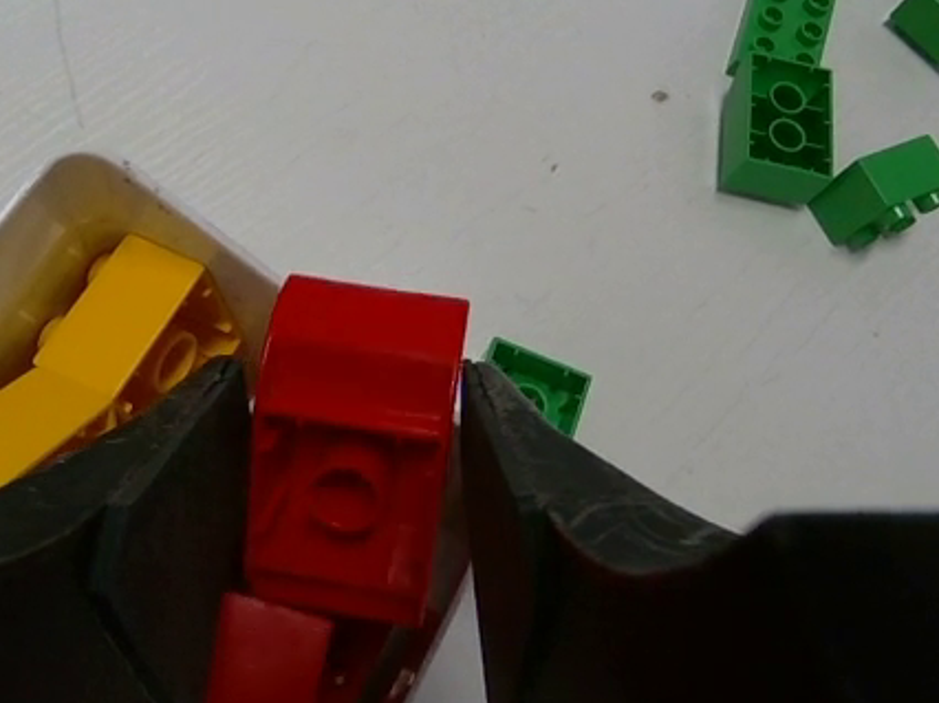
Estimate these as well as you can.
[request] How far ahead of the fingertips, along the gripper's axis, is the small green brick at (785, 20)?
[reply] The small green brick at (785, 20): 21.0 centimeters.
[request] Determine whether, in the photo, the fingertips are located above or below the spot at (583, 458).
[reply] In the photo, the fingertips are above the spot at (583, 458).
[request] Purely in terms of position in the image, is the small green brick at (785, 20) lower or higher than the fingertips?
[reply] In the image, the small green brick at (785, 20) appears higher than the fingertips.
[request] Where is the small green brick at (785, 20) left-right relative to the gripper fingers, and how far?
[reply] Probably 16.1 centimeters to the right.
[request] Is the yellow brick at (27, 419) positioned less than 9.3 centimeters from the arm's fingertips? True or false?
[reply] true
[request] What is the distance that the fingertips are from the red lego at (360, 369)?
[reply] The gap is 1.2 centimeters.
